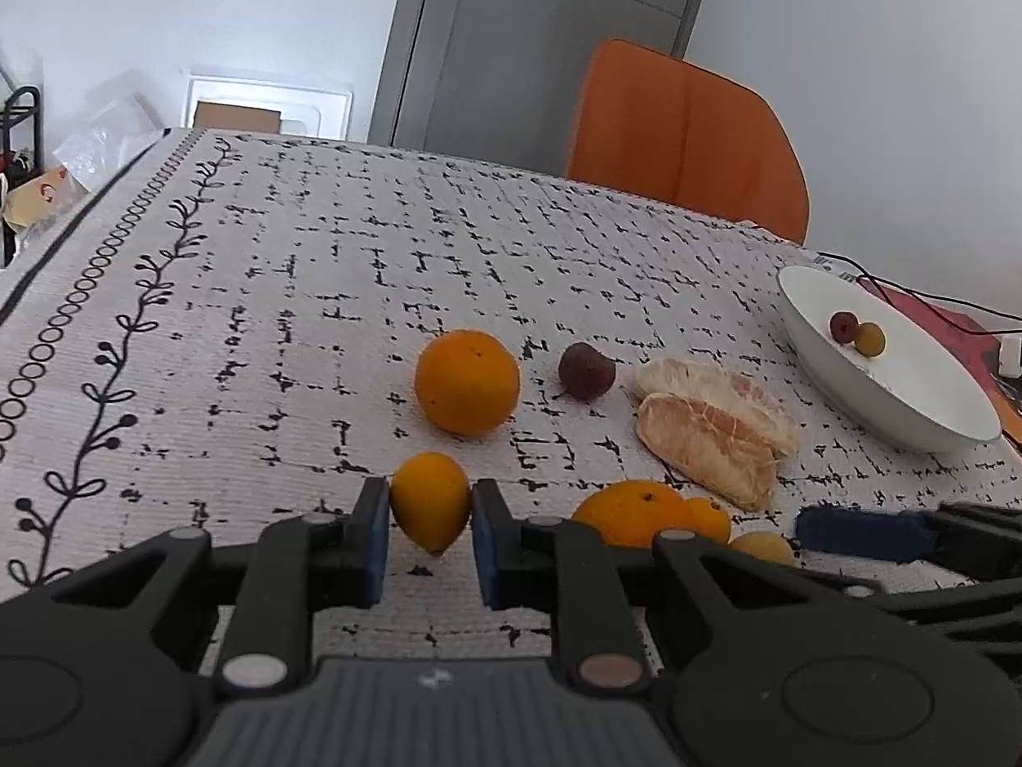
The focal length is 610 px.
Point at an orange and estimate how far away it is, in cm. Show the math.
Position in the image: (464, 381)
Opposite edges: (467, 330), (467, 435)
Apparent size = 435 - 330 = 105 px
Physical size ≈ 3.8 cm
Depth = focal length × physical size / apparent size = 610 × 3.8 / 105 = 22.1 cm
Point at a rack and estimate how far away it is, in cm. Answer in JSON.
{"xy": [15, 111], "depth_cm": 132.9}
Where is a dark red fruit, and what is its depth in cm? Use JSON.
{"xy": [846, 325], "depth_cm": 37.7}
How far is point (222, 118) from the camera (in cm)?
151.1
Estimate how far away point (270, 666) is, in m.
0.060
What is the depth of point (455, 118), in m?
1.658
